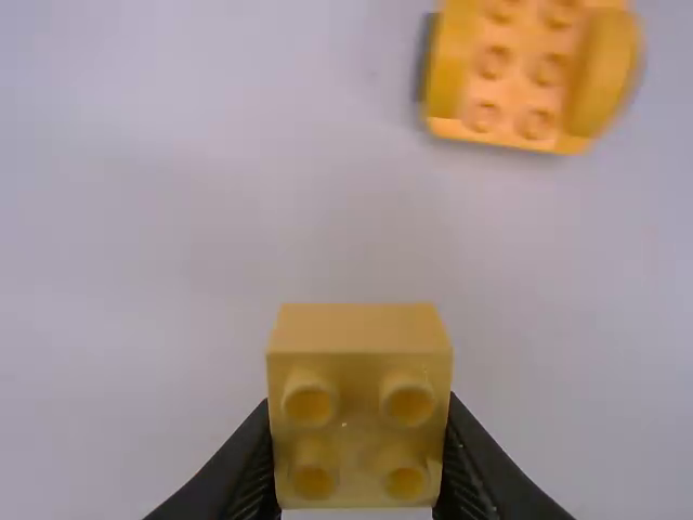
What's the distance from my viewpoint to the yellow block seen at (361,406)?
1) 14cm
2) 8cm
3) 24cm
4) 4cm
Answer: 2
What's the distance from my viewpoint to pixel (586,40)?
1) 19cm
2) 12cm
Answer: 2
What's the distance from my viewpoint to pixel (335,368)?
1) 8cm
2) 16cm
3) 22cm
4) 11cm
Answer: 1
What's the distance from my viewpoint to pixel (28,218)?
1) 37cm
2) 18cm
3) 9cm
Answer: 2
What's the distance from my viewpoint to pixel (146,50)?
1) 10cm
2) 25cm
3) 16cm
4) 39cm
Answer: 3
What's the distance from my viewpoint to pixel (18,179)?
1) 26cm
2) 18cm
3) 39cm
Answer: 2
